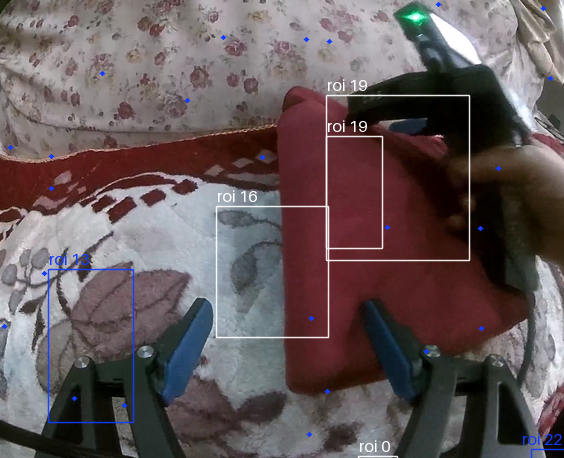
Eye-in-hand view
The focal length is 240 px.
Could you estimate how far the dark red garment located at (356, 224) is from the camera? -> Roughly 12.5 cm.
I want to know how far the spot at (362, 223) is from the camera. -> Roughly 12.5 cm.
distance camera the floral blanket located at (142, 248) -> Roughly 15.8 cm.
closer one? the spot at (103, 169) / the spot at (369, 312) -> The spot at (369, 312).
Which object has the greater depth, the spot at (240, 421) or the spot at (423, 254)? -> The spot at (423, 254).
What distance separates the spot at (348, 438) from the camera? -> Roughly 9.0 cm.
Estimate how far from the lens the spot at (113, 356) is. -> Roughly 10.4 cm.
